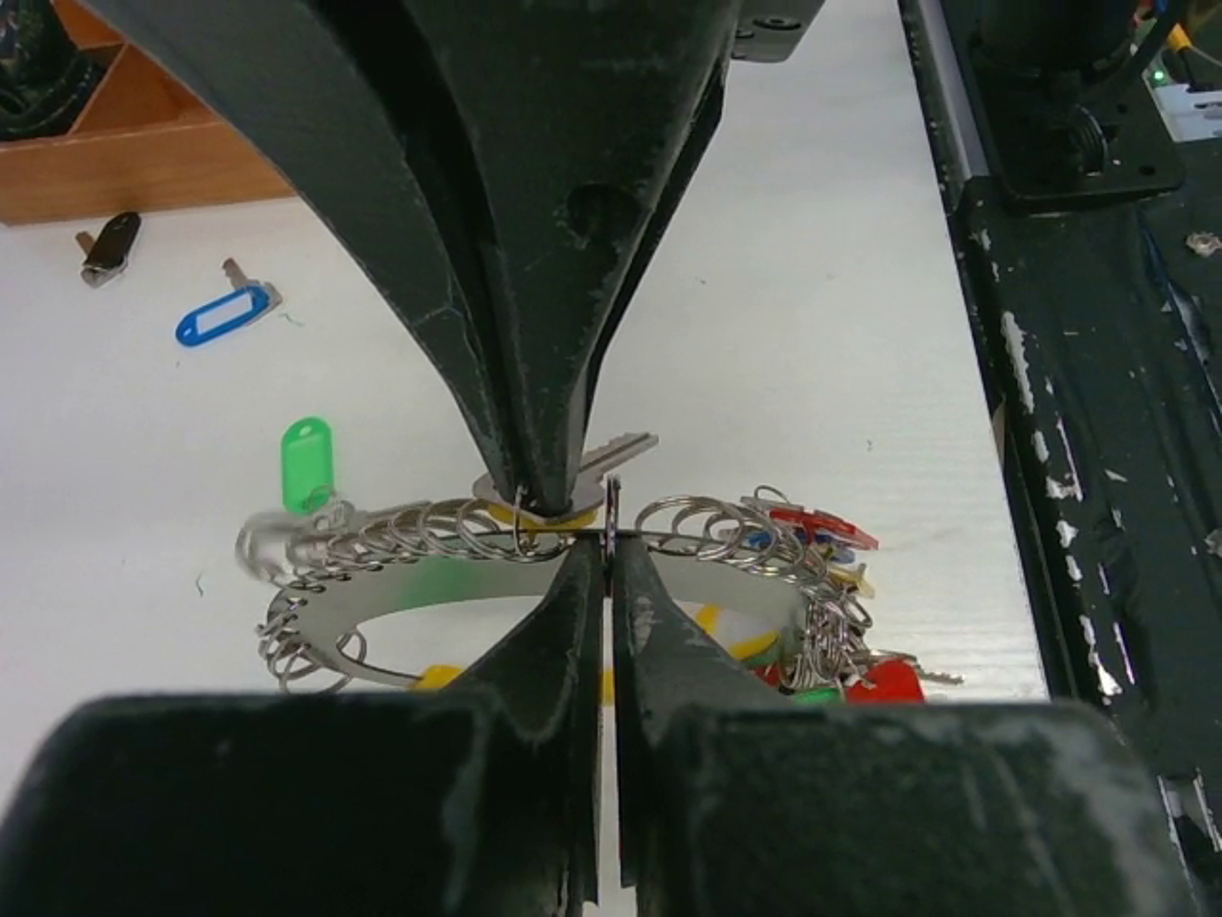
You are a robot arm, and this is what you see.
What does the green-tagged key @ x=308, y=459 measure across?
About 0.9 inches.
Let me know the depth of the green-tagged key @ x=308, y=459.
About 12.3 inches.
